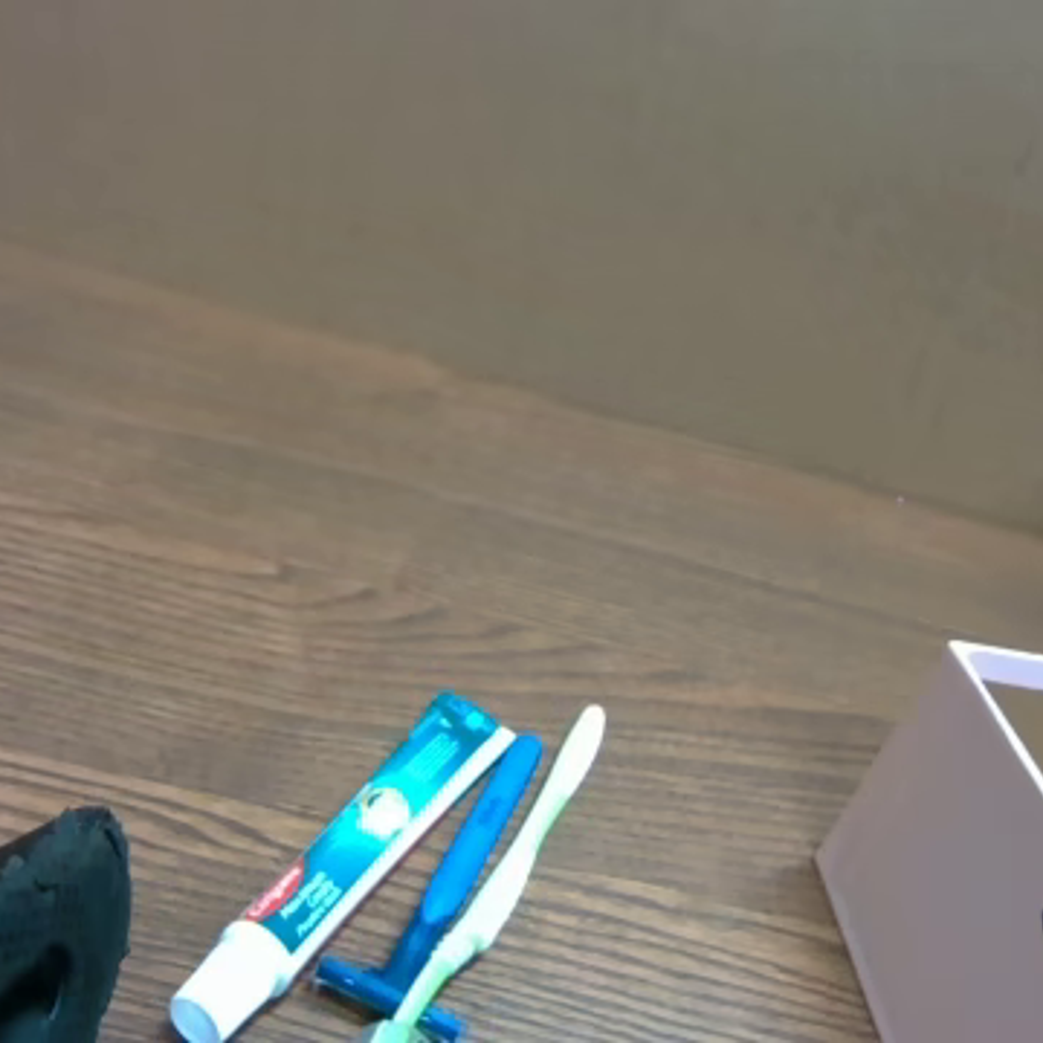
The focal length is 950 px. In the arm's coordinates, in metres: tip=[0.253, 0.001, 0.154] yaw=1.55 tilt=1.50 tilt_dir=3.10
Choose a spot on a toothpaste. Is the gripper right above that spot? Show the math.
Toothpaste: pixel (456, 743)
Spot straight below the gripper: below the image
Error right in the image ≈ -0.002 m
Error up in the image ≈ 0.171 m
Image right, in the arm's axes = (cos(yaw), sin(yaw)) = (cos(1.55), sin(1.55)) = (0.021, 1.000)
Image up, in the arm's axes = (-sin(yaw), cos(yaw)) = (-1.000, 0.021)
Move = error right × image right + error up × image up = -0.002 × (0.021, 1.000) + 0.171 × (-1.000, 0.021) = (-0.171, 0.002) m
New position = tip + move = (0.253, 0.001) + (-0.171, 0.002) = (0.082, 0.003) m
Length of the move = √((-0.171)² + 0.002²) = 0.171 m
Lined up (within 0.02 m)? 0.171 ≥ 0.02, so no
